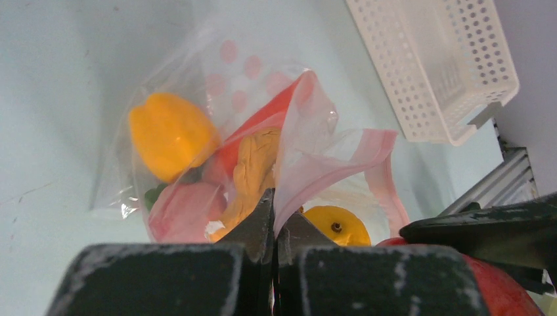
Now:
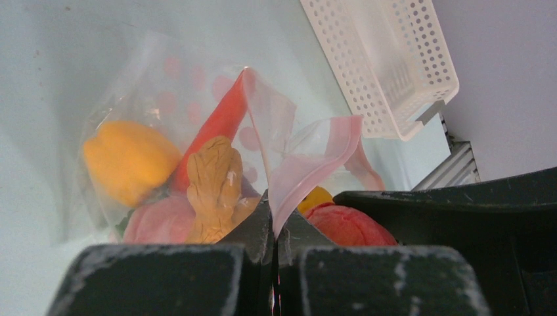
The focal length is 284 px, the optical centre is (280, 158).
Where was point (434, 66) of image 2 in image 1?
[489, 64]
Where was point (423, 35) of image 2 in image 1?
[478, 31]
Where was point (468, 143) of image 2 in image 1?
[524, 149]
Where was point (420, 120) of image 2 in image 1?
[472, 124]
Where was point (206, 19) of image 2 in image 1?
[248, 17]
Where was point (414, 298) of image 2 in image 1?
on the gripper
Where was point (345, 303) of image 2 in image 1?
on the gripper
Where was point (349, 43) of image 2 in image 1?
[396, 39]
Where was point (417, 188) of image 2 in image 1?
[464, 197]
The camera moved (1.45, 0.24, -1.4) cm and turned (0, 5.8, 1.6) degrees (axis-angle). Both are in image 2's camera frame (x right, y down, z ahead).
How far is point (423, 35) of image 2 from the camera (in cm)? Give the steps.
Same point in image 1: (478, 31)
Lens distortion: small
With the camera's turn undone = (478, 31) rotated by (0, -5.8, -1.6) degrees = (435, 34)
Disparity in x = 435 − 423 = 12 px
Pixels from centre = 435 − 280 = 155 px
Depth = (focal length × move right − pixels from centre × move ahead) / disparity = (284 × 1.45 − 155 × (-1.4)) / 12 = (411.8 − (-217)) / 12 = 628.8 / 12 = 52.4 cm
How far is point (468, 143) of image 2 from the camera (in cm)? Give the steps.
Same point in image 1: (524, 149)
Lens distortion: small
With the camera's turn undone = (524, 149) rotated by (0, -5.8, -1.6) degrees = (478, 144)
Disparity in x = 478 − 468 = 10 px
Pixels from centre = 478 − 280 = 198 px
Depth = (focal length × move right − pixels from centre × move ahead) / disparity = (284 × 1.45 − 198 × (-1.4)) / 10 = (411.8 − (-277.2)) / 10 = 689 / 10 = 68.9 cm
